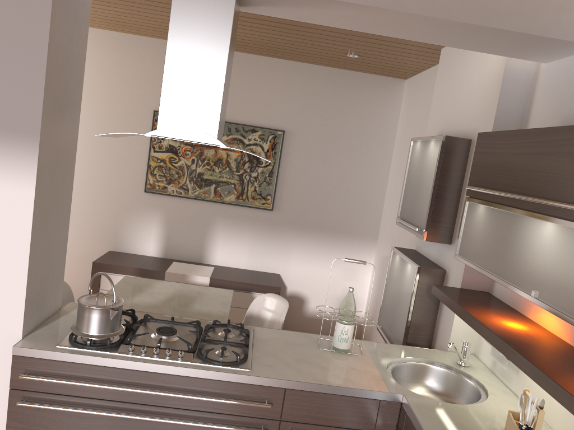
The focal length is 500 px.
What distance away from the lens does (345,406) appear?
6.77 ft

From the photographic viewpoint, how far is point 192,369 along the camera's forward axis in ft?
6.60

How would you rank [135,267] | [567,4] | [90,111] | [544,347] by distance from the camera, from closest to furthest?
1. [544,347]
2. [567,4]
3. [135,267]
4. [90,111]

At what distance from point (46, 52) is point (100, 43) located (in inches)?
122

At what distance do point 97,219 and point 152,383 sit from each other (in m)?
3.25

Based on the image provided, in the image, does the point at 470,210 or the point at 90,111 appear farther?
the point at 90,111

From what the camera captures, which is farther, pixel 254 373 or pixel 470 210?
pixel 470 210

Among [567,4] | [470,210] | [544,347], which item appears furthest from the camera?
[470,210]

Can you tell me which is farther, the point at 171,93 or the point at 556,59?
the point at 556,59

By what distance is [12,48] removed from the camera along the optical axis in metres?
1.89

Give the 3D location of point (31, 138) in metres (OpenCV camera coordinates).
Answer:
(-1.00, -0.30, 1.94)

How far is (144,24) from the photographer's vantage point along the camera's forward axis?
13.7ft

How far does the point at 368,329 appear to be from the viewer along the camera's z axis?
4920mm

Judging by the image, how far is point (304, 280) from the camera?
509cm

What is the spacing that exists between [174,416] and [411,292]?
1.52 meters

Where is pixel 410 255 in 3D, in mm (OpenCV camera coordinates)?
(791, 256, 3180)

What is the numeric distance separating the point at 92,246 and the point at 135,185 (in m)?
0.75

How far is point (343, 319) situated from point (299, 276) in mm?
2706

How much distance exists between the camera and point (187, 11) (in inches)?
77.8

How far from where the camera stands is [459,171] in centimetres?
277

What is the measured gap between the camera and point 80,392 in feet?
6.57

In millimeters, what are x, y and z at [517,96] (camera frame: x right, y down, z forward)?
(1159, -597, 2505)

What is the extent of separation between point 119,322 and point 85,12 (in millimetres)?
1376
